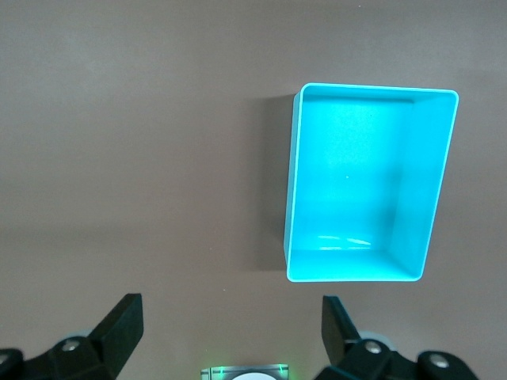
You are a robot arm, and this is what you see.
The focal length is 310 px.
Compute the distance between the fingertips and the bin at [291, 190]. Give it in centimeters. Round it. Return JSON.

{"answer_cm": 36}

